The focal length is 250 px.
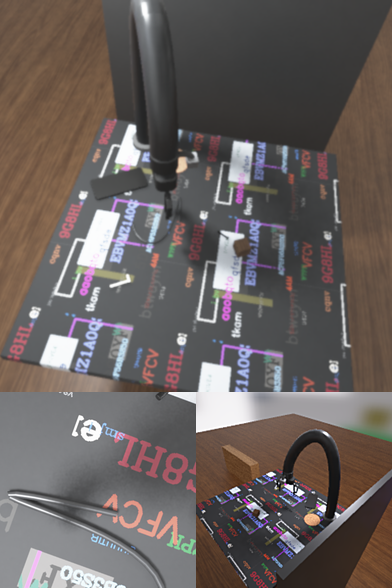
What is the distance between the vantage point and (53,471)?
21.8 cm

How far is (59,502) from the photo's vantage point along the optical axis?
0.21 m

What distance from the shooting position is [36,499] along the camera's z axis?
21.2 cm

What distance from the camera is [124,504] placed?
0.22m

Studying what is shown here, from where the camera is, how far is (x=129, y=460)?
221mm

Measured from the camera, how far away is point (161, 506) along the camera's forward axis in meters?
0.22

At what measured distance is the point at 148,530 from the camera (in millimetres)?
223

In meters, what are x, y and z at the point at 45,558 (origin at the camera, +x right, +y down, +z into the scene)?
(-0.047, 0.060, 0.220)

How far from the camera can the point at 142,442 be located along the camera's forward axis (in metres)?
0.22

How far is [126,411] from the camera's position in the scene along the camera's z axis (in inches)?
8.63

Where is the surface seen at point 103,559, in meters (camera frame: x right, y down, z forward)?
(0.005, 0.061, 0.222)

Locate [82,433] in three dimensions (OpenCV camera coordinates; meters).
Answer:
(-0.014, -0.050, 0.218)
